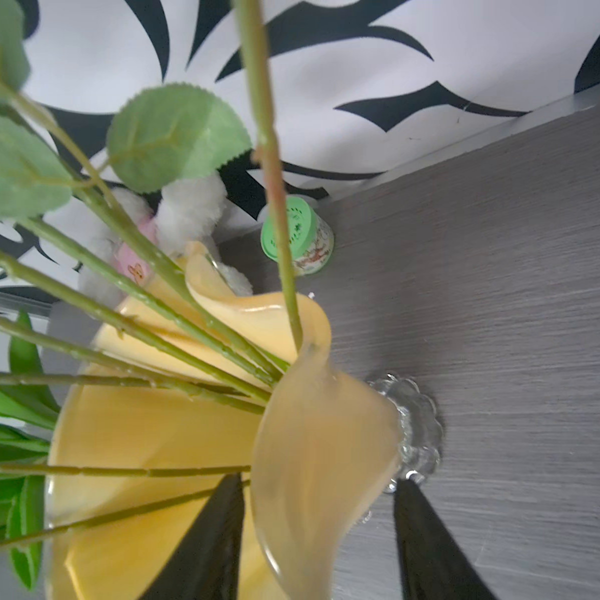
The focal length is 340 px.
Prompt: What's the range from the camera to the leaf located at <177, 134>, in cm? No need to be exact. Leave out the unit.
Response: 12

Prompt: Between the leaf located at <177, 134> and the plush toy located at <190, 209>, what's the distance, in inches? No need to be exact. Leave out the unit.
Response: 11

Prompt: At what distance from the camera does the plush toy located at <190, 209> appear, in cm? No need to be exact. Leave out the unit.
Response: 37

